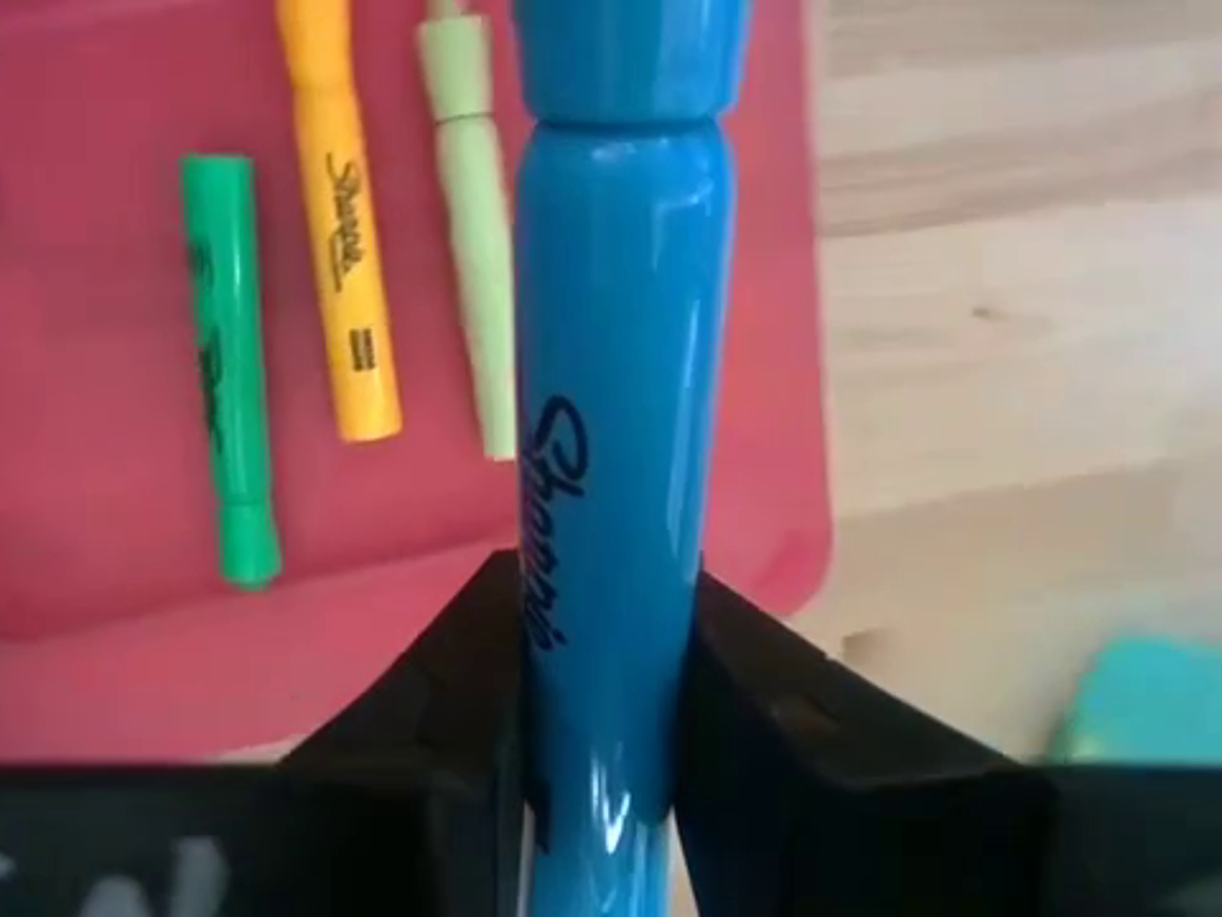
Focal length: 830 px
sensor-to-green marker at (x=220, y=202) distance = 208mm
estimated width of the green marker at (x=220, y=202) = 16mm
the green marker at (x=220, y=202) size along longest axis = 116mm
